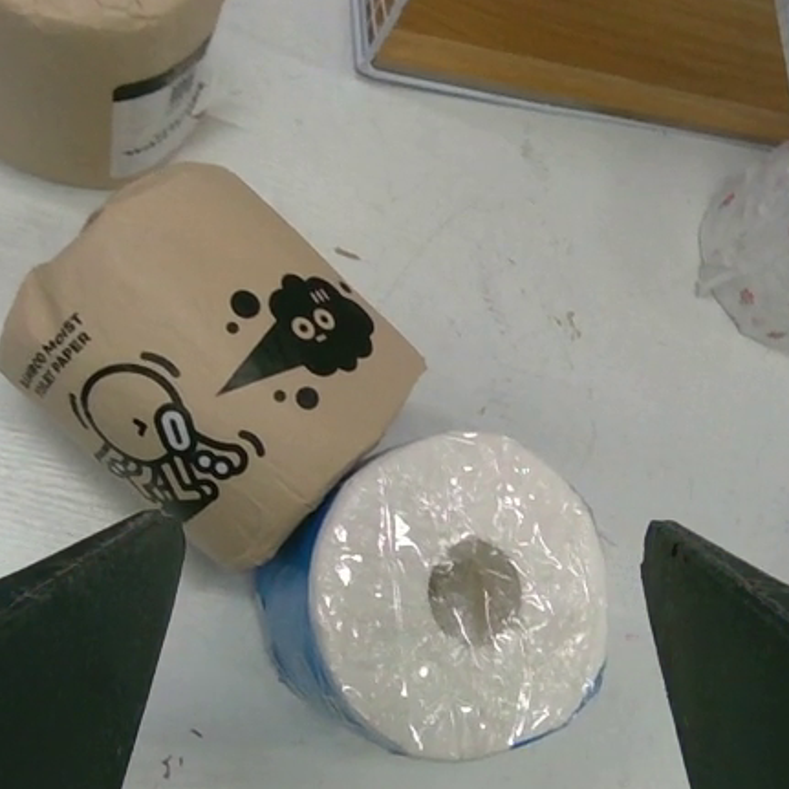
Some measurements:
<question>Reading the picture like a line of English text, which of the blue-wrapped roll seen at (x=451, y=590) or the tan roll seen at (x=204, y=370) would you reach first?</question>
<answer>the tan roll</answer>
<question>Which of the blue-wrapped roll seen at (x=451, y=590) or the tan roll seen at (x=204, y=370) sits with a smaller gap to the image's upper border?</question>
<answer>the tan roll</answer>
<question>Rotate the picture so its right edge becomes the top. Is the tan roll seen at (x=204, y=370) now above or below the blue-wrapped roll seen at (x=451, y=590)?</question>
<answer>below</answer>
